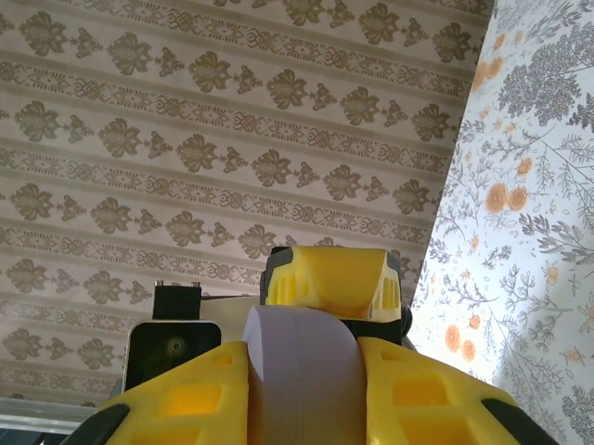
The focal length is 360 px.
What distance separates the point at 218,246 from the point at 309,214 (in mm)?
182

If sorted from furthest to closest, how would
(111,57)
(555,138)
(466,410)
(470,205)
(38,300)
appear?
(38,300), (111,57), (470,205), (555,138), (466,410)

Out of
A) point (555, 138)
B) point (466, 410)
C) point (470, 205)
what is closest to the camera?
point (466, 410)

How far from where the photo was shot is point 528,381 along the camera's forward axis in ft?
1.200

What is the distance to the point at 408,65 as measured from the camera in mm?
648

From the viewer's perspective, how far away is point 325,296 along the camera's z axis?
0.112 m

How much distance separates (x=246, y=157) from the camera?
658mm

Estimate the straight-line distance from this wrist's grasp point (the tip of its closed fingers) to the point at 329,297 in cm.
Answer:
2.4

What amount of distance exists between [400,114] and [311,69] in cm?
18.2

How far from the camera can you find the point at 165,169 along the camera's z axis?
65.0 centimetres

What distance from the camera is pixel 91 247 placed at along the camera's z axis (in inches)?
26.23

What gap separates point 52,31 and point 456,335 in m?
0.789

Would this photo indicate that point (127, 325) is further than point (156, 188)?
Yes

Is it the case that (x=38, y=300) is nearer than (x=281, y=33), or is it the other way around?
(x=281, y=33)

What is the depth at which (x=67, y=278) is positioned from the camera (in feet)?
2.211

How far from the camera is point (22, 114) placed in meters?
0.611

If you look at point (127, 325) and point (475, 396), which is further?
point (127, 325)

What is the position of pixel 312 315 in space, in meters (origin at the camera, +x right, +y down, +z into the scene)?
(0.003, 0.023, 0.089)

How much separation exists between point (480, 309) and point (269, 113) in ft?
1.499

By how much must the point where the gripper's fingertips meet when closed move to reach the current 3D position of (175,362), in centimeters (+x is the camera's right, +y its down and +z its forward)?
(-5.6, 2.7, 6.7)

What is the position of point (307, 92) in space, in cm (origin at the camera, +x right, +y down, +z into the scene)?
(1.4, -23.1, 64.4)

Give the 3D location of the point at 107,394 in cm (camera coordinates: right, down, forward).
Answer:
(-39.1, 35.0, 72.8)

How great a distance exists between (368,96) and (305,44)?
143 mm

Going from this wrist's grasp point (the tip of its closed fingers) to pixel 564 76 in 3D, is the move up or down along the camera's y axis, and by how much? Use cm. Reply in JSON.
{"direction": "up", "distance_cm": 19.5}

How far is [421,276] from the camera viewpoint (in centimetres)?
63.0

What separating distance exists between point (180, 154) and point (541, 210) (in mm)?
552

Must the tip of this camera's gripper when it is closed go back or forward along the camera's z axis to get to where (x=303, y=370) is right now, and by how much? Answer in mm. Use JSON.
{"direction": "back", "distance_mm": 18}
